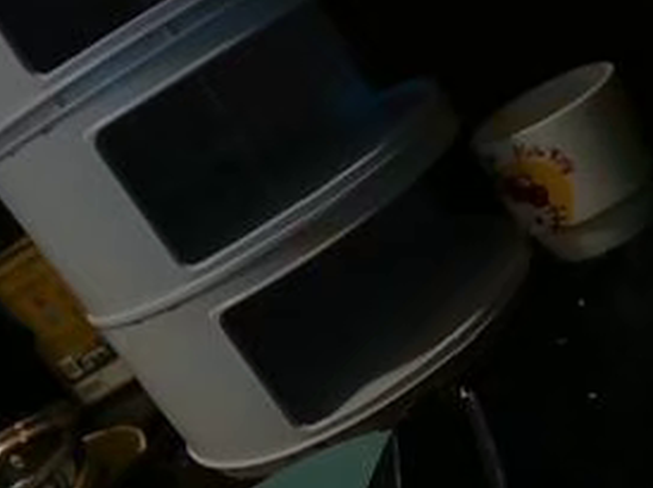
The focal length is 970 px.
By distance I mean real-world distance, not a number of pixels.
range point (642,244) to point (480,329): 94 mm
sensor-to-point (134,443) distance: 617 mm
point (141,315) z-depth: 458 mm
distance camera to point (277,327): 480 mm
point (98,201) camera range: 445 mm
point (642,244) range from camera: 473 mm
